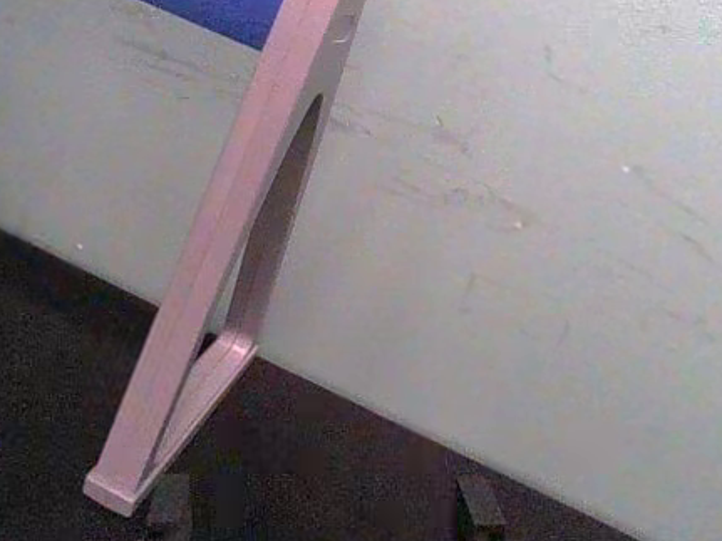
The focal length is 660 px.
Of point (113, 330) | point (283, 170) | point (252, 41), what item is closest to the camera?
point (252, 41)

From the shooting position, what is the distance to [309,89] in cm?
26.4

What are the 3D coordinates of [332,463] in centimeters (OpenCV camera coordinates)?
(-1.7, 11.1, 37.8)

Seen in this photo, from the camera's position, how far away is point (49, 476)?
0.936 feet

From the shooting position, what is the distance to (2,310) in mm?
374

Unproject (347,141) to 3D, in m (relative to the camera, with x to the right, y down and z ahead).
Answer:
(-0.009, -0.076, 0.395)

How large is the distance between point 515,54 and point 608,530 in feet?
0.980

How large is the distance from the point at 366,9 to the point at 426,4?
0.033 m

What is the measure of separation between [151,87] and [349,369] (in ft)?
0.729

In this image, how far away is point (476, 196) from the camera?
393 millimetres

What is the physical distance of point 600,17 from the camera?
0.354 metres

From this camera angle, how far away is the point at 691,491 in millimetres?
426

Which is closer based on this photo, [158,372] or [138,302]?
[158,372]

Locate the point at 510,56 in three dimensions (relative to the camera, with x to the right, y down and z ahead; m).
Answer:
(0.079, -0.115, 0.366)

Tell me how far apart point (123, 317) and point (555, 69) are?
0.978 feet

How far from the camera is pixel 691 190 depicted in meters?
0.374

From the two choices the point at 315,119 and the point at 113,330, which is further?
the point at 113,330

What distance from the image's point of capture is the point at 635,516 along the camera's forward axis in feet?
1.434

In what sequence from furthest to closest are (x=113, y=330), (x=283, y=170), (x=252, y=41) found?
(x=113, y=330) → (x=283, y=170) → (x=252, y=41)

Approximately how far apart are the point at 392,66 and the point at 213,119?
11.6 cm

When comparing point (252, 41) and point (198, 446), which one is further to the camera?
point (198, 446)

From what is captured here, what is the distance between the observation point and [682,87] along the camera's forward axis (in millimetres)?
358

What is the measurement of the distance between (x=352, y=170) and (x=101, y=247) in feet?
0.624
